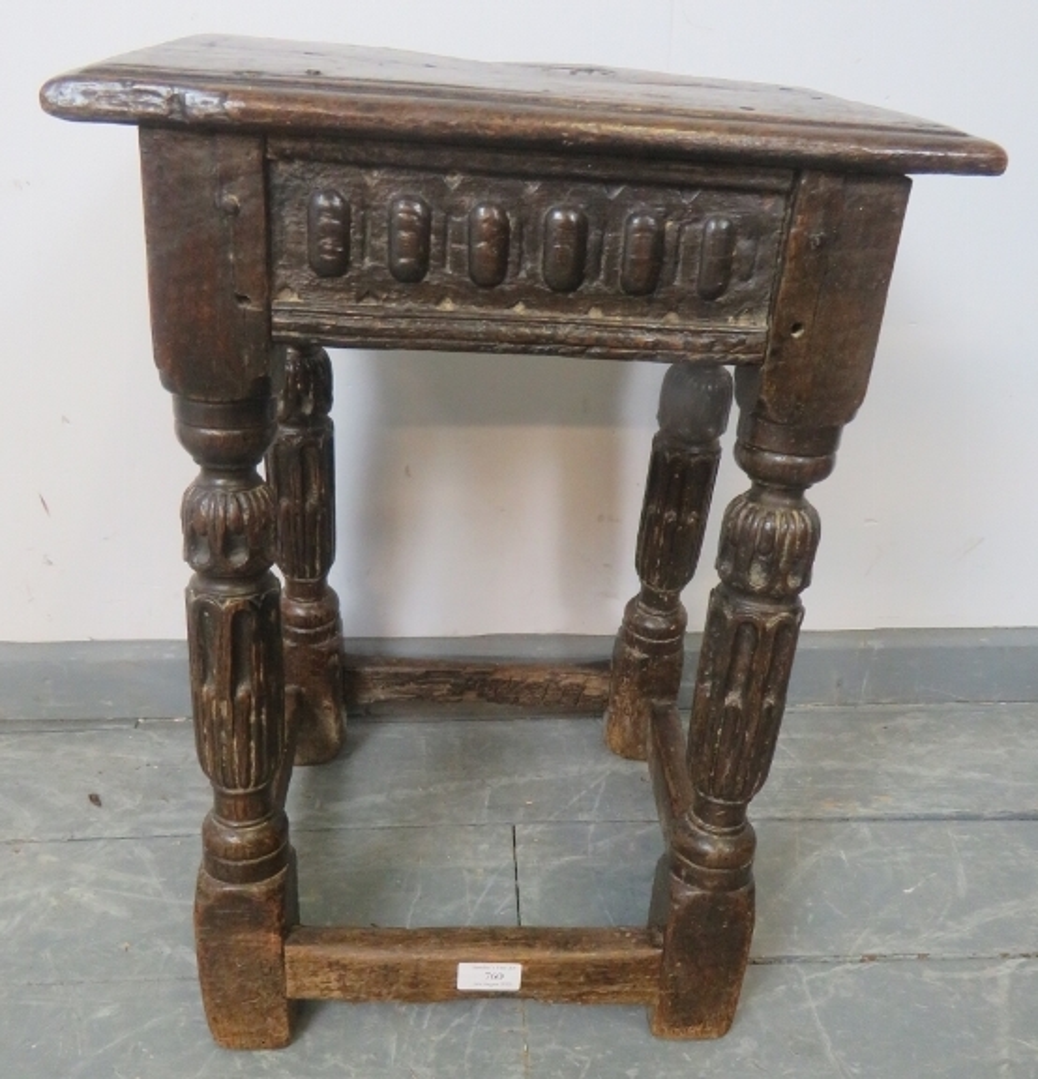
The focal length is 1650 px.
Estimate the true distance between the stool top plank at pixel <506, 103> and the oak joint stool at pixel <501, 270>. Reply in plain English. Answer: About 81 mm apart.
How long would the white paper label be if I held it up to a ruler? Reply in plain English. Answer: Roughly 38 mm at its longest.
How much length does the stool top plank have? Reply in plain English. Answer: Probably 452 mm.
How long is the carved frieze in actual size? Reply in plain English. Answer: Probably 247 mm.
